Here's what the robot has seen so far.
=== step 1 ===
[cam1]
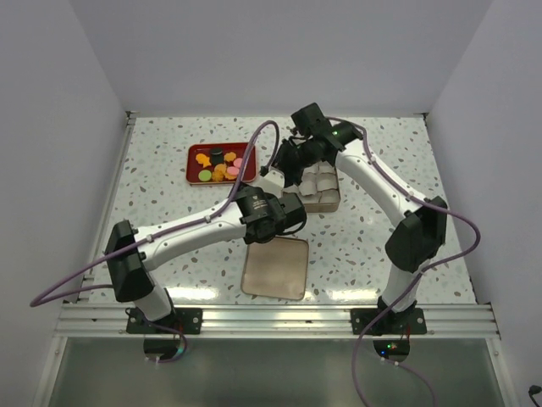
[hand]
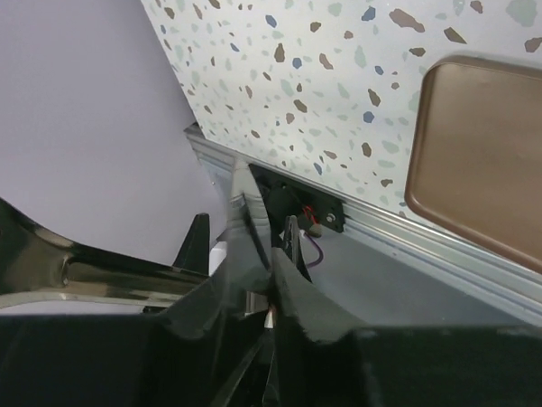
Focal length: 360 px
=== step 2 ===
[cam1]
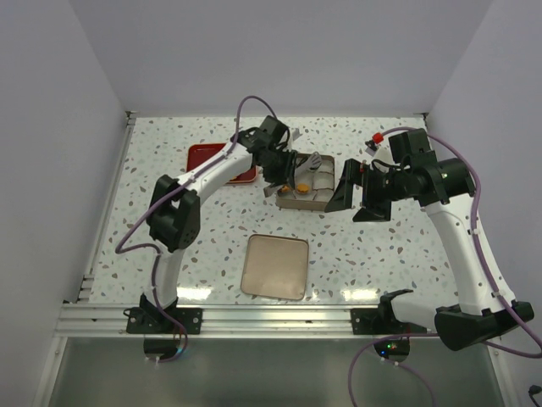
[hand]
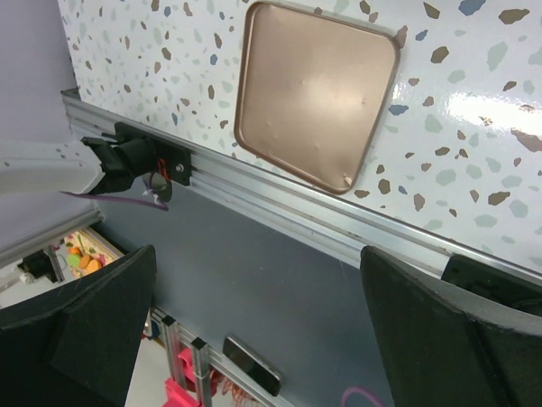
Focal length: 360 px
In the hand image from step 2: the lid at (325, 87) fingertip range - 302 millimetres
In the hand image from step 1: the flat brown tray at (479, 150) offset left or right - 191 millimetres right
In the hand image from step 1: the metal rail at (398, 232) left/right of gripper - Right
